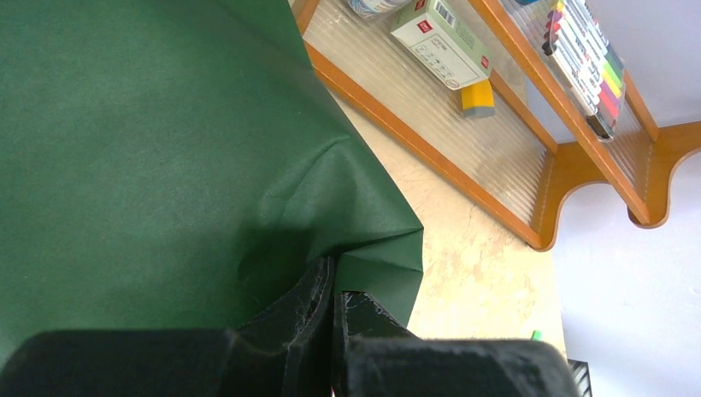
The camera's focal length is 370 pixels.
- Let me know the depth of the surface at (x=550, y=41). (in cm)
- 31.4 cm
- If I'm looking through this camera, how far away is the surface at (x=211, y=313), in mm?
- 140 mm
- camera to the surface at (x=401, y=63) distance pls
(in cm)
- 43.0 cm
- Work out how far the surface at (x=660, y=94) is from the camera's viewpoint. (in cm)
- 51.3 cm
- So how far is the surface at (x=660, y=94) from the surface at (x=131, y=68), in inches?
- 25.6 in
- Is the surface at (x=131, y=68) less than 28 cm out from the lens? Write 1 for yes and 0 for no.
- 1
